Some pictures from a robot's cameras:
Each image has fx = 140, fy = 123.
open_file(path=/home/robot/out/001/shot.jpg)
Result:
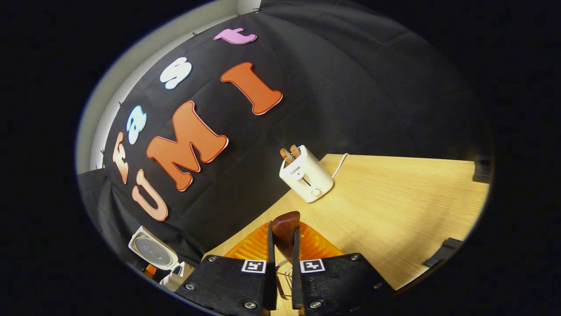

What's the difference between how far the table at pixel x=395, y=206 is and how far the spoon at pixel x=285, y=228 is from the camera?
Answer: Estimated 10.4 cm.
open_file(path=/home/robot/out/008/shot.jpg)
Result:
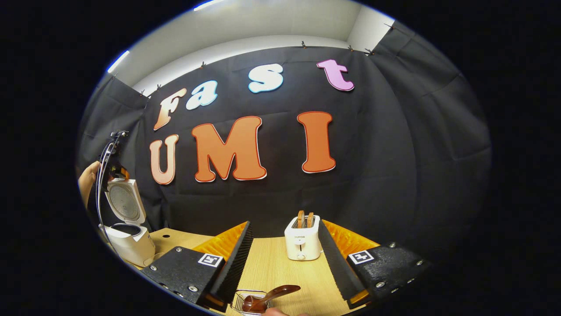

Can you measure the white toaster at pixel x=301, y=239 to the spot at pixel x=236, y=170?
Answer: Just about 42.0 cm.
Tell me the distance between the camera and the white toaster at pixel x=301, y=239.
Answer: I'd say 39.4 cm.
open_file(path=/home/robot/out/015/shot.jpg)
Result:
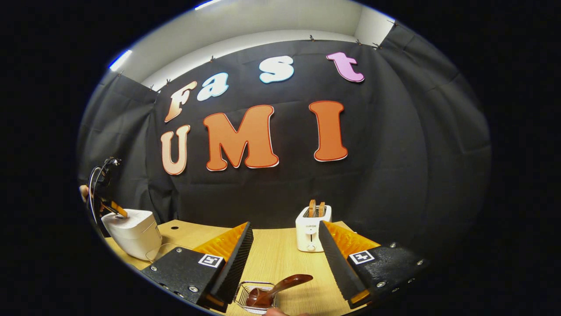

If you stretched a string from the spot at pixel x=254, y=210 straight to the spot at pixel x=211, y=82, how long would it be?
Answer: Roughly 92.8 cm.
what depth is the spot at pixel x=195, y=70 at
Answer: About 74.6 cm from the camera.
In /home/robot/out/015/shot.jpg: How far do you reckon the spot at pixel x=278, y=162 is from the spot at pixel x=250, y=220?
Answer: Roughly 38.0 cm in a straight line.
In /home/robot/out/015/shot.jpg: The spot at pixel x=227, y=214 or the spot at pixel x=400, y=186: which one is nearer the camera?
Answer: The spot at pixel x=400, y=186 is closer to the camera.
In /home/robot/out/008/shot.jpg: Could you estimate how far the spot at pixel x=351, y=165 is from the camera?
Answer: Approximately 61.2 cm.
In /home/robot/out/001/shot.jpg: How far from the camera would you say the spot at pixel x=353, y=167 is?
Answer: 45.4 cm or so.
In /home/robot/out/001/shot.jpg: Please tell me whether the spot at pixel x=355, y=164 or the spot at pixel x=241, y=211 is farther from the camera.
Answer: The spot at pixel x=241, y=211, I'd say.
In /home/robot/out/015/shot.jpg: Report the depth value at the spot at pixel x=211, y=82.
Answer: The depth is 69.5 cm.
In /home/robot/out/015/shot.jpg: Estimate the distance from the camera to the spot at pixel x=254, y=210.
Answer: It's 65.0 cm away.
